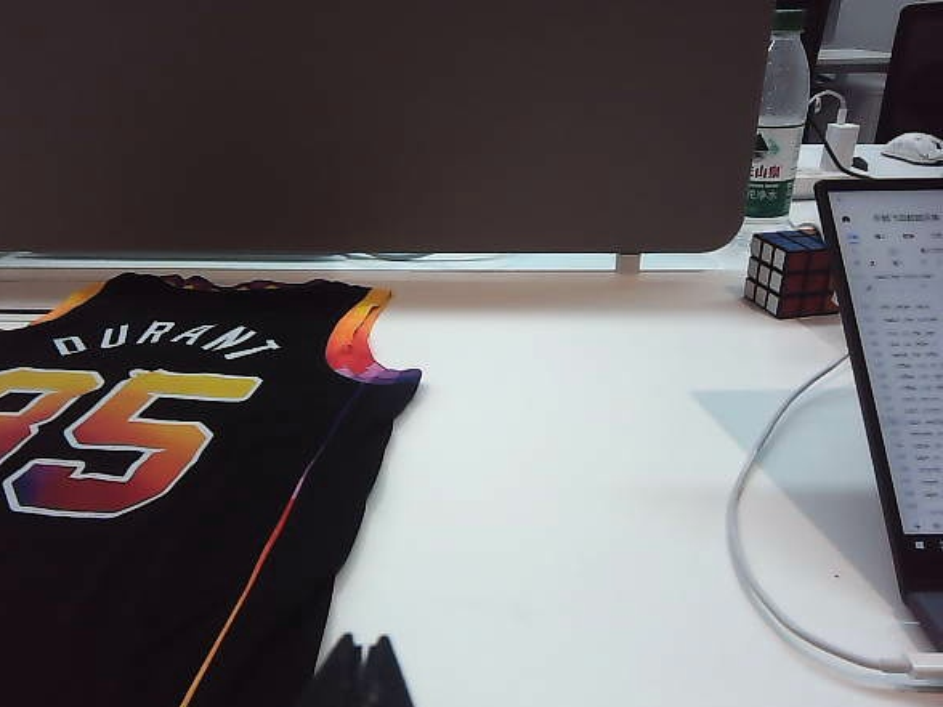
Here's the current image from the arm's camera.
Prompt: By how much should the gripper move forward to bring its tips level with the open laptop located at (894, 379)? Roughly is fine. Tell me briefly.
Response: 24 centimetres forward.

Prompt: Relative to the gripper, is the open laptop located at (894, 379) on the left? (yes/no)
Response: No.

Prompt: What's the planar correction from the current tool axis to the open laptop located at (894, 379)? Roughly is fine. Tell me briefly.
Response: The gripper should go 22 centimetres right and 10 centimetres down.

